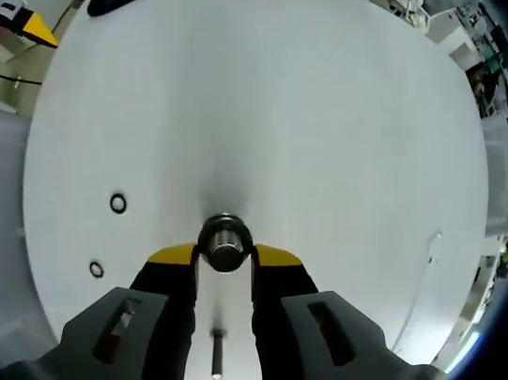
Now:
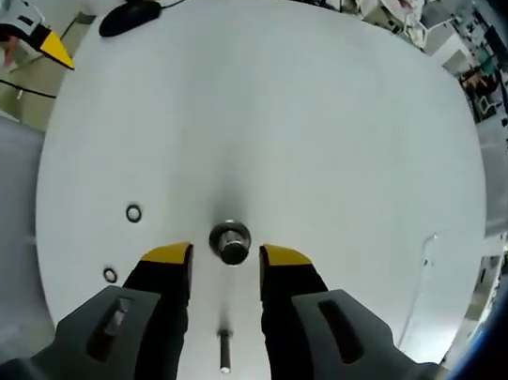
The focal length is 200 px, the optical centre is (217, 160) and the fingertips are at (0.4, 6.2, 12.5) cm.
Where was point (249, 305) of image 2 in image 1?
[242, 304]
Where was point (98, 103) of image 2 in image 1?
[84, 85]
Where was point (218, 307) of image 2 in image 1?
[211, 306]
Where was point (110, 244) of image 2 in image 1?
[96, 236]
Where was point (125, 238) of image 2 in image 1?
[110, 230]
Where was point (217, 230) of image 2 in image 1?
[210, 227]
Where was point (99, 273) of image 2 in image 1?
[86, 267]
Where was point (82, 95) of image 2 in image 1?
[68, 77]
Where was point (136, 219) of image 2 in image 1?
[121, 209]
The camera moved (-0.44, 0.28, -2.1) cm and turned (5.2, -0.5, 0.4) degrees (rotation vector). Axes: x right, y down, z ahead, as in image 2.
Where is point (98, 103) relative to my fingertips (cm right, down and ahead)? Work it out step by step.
Match in image 1: (84, 85)
Lens distortion: too large to triangulate
Depth by eye: about 21.6 cm
Right of the camera: about -15.3 cm
Down from the camera: about -7.3 cm
Offset = (right, down, depth) - fingertips = (-15.3, -7.3, 21.6) - (0.4, 6.2, 12.5) = (-15.7, -13.5, 9.1) cm
Would closing now pinch that exact spot? no
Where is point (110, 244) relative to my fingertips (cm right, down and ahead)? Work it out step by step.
Match in image 1: (96, 236)
Lens distortion: too large to triangulate
Depth by eye: about 17.5 cm
Right of the camera: about -11.2 cm
Down from the camera: about 8.8 cm
Offset = (right, down, depth) - fingertips = (-11.2, 8.8, 17.5) - (0.4, 6.2, 12.5) = (-11.6, 2.6, 5.0) cm
Would closing now pinch that exact spot? no
